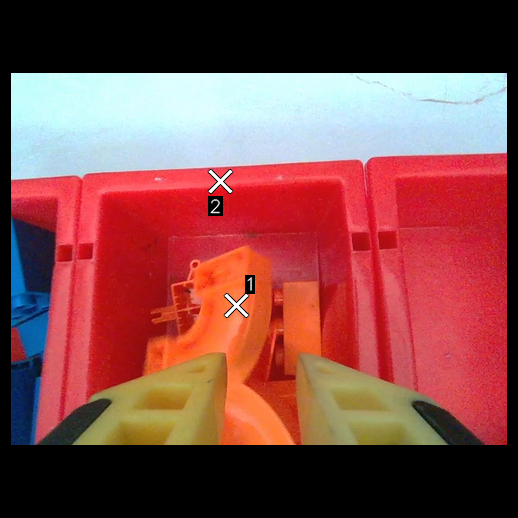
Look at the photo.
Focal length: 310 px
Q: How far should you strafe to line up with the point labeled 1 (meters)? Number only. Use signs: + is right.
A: -0.011
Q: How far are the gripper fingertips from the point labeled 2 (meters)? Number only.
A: 0.075
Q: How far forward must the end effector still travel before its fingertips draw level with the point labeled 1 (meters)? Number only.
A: 0.045
